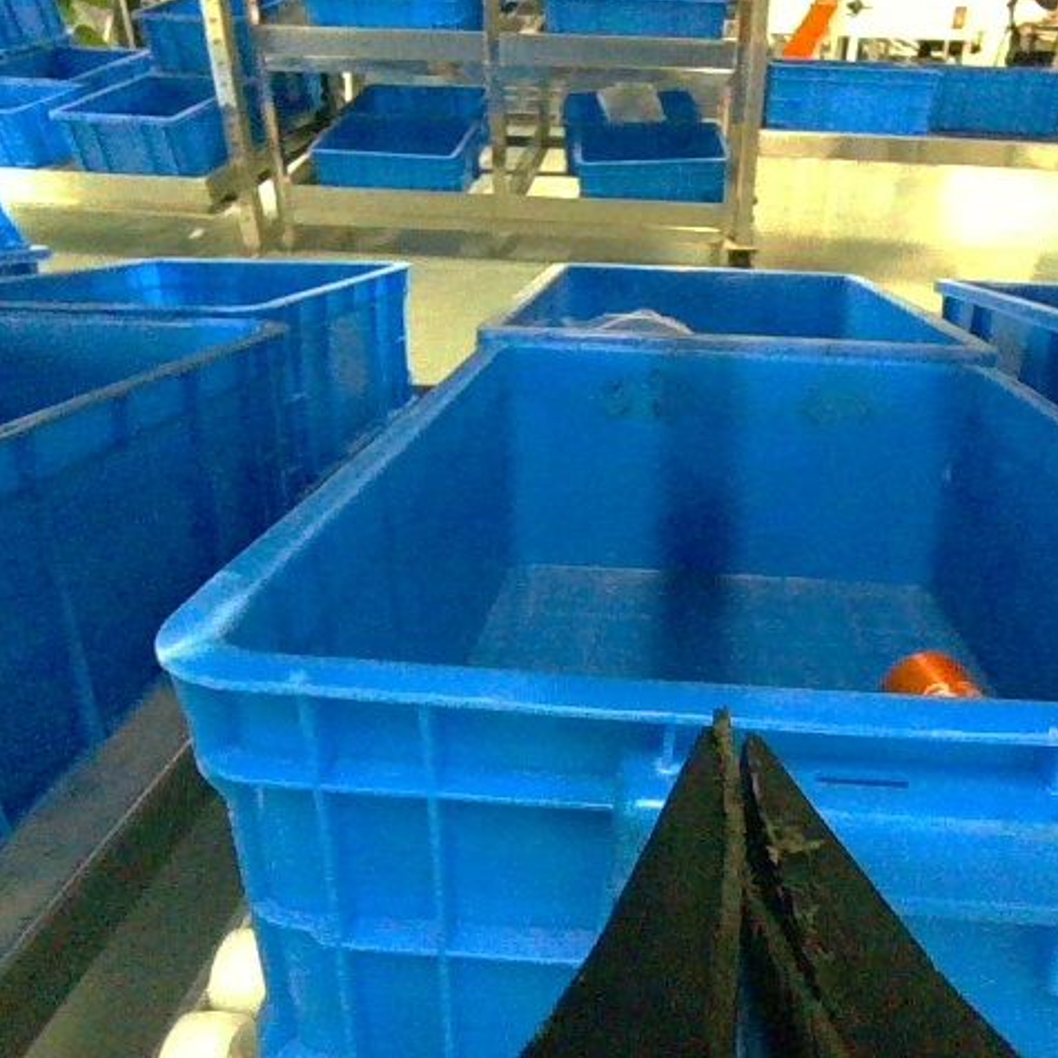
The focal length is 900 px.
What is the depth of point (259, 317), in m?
0.67
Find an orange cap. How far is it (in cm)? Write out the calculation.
Pixel: (925, 673)
Endpoints: (887, 673), (967, 673)
Size in pixels = 967 - 887 = 80 px
Actual size ≈ 3.5 cm
Depth = focal length · actual size / size in pixels = 900 · 3.5 / 80 = 39.4 cm
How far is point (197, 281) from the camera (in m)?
1.03
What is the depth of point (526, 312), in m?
0.71
